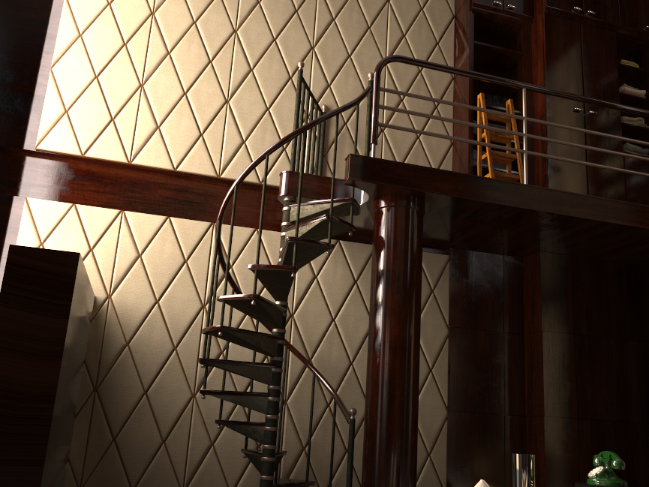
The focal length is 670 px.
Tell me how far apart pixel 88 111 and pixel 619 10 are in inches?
170

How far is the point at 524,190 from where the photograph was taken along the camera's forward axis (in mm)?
4141

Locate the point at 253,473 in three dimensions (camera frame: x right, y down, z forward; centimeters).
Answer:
(-45, 148, 431)

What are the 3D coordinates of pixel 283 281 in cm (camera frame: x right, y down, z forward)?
(-23, 21, 382)

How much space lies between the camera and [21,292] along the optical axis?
308 centimetres

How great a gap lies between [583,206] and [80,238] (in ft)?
10.7

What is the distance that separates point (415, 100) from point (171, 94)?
1897 millimetres

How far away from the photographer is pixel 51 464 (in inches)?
126

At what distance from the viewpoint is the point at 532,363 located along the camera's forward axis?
4917 mm

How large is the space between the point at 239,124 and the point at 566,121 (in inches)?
99.1

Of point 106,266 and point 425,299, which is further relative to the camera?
point 425,299

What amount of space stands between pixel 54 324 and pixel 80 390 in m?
1.24

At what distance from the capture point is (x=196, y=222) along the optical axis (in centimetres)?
461

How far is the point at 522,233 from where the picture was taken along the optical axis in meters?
4.62

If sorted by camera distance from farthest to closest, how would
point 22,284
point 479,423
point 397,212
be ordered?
point 479,423 > point 397,212 > point 22,284

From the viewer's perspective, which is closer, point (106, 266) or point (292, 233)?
point (292, 233)

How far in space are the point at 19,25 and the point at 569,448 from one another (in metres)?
4.84

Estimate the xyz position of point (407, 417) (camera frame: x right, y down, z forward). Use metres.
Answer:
(0.47, 0.97, 3.70)

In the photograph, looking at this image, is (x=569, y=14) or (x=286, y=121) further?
(x=569, y=14)

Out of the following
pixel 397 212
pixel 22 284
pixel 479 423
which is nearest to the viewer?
pixel 22 284

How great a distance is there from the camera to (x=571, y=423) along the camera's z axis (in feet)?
15.5

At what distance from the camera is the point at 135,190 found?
4.65 meters

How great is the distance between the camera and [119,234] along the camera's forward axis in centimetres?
447
